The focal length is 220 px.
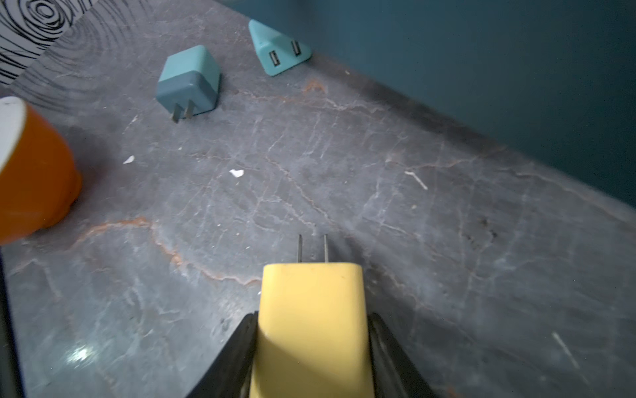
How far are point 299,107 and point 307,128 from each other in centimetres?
2.0

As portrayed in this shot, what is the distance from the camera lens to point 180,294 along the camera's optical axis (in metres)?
0.137

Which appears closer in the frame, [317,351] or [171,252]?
[317,351]

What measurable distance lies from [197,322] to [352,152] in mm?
130

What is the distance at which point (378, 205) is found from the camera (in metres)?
0.122

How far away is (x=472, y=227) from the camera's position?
10.6 centimetres

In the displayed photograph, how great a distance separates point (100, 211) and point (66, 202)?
33 mm

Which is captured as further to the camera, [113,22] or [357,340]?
[113,22]

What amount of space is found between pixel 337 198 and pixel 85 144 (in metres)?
0.271

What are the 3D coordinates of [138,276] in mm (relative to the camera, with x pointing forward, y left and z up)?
(151, 117, -49)

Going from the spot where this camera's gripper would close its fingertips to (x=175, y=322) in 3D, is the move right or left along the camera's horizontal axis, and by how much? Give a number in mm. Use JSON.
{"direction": "left", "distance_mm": 81}

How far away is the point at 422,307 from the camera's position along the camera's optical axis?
0.099 metres

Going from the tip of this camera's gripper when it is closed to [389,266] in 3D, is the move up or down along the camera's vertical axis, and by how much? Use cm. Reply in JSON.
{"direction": "up", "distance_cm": 1.9}

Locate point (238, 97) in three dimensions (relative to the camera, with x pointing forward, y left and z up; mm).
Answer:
(187, 61, 79)

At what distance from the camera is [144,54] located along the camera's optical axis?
26.1cm

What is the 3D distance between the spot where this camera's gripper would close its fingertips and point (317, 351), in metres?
0.021

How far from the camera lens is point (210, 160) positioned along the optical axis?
171 millimetres

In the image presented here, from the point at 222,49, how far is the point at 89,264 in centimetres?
20.6

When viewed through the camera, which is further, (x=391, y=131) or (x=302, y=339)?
(x=391, y=131)

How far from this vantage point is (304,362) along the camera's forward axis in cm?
7.4

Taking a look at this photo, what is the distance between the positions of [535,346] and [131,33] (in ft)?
1.513

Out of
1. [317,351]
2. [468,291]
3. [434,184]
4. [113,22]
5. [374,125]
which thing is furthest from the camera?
[113,22]

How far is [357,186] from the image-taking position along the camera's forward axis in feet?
0.425

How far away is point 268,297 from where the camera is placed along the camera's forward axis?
0.084 m

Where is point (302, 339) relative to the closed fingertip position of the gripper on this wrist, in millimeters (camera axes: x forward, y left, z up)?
(-19, 4, 6)

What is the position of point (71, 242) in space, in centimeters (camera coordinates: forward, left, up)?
(18.1, 19.6, -3.4)

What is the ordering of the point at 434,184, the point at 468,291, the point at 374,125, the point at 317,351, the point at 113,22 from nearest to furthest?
the point at 317,351 < the point at 468,291 < the point at 434,184 < the point at 374,125 < the point at 113,22
